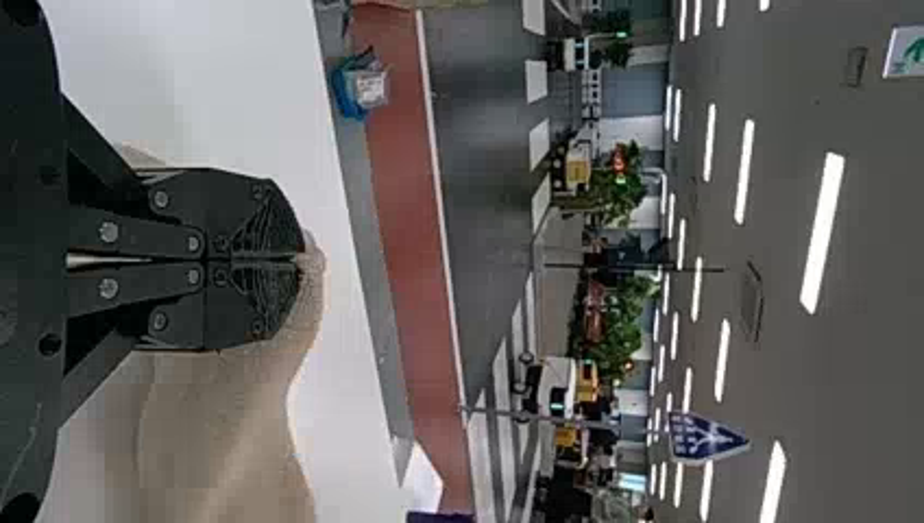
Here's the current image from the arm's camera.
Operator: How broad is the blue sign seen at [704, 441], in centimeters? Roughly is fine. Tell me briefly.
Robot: The width across the blue sign seen at [704, 441] works out to 45 cm.
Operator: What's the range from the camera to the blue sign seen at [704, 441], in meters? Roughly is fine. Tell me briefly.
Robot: The distance between the lens and the blue sign seen at [704, 441] is 3.05 m.
